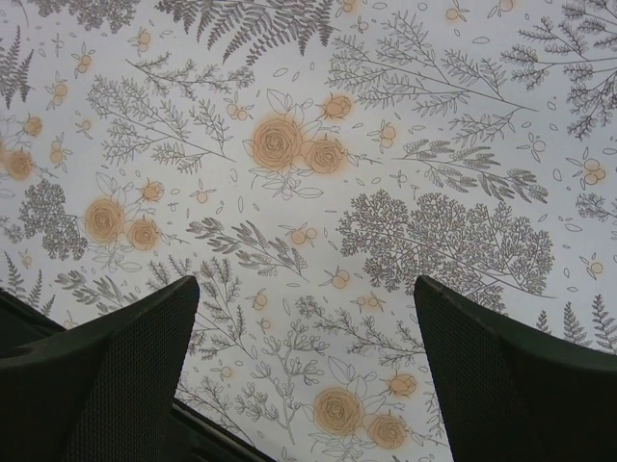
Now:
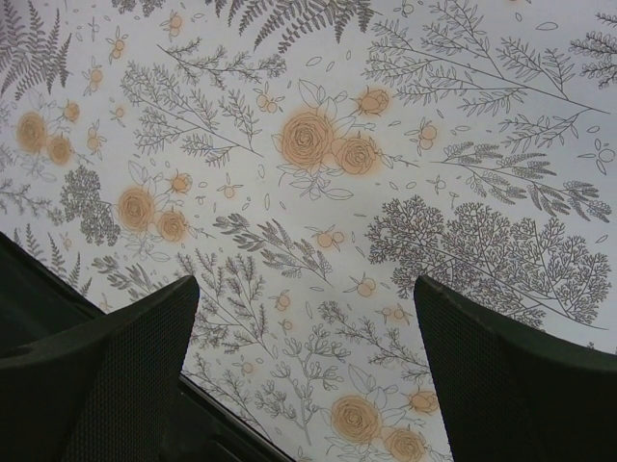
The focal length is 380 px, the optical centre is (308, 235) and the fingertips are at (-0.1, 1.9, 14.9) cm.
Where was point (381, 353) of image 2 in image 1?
[358, 342]
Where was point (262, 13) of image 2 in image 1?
[230, 30]
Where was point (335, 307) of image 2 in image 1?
[311, 301]
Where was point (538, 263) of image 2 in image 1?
[492, 243]
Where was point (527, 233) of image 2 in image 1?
[481, 217]
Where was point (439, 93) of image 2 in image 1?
[395, 98]
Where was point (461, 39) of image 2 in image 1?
[411, 51]
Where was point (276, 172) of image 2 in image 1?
[248, 176]
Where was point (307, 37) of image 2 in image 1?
[273, 50]
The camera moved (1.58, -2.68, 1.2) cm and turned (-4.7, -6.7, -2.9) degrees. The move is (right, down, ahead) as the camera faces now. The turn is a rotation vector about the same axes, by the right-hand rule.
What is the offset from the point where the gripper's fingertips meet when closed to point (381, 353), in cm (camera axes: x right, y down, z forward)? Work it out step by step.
Match in image 1: (358, 342)
Lens distortion: small
With the camera's turn undone = (358, 342) rotated by (4.7, 6.7, 2.9) degrees = (398, 314)
Shift in y = 314 - 353 = -39 px
Pixels from centre = 314 - 235 = 79 px
Depth = (focal length * move down - pixels from centre * move ahead) / shift = (380 * (-2.68) - 79 * 1.2) / (-39) = (-1018.4 - 94.8) / (-39) = -1113.2 / (-39) = 28.5 cm
Right of the camera = (x - centre x) * depth / focal length = (381 - 308) * 28.5 / 380 = 5.5 cm
Down from the camera = (y - centre y) * depth / focal length = (353 - 235) * 28.5 / 380 = 8.8 cm
From the fingertips = (right, down, depth) - fingertips = (5.5, 8.8, 28.5) - (-0.1, 1.9, 14.9) = (5.6, 6.9, 13.6) cm
Between the fingers? no
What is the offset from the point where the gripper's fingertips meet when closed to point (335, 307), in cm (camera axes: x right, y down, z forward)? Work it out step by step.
Match in image 1: (311, 301)
Lens distortion: small
With the camera's turn undone = (311, 301) rotated by (4.7, 6.7, 2.9) degrees = (353, 271)
Shift in y = 271 - 307 = -36 px
Pixels from centre = 271 - 235 = 36 px
Depth = (focal length * move down - pixels from centre * move ahead) / shift = (380 * (-2.68) - 36 * 1.2) / (-36) = (-1018.4 - 43.2) / (-36) = -1061.6 / (-36) = 29.5 cm
Right of the camera = (x - centre x) * depth / focal length = (335 - 308) * 29.5 / 380 = 2.1 cm
Down from the camera = (y - centre y) * depth / focal length = (307 - 235) * 29.5 / 380 = 5.6 cm
From the fingertips = (right, down, depth) - fingertips = (2.1, 5.6, 29.5) - (-0.1, 1.9, 14.9) = (2.2, 3.7, 14.6) cm
Between the fingers? no
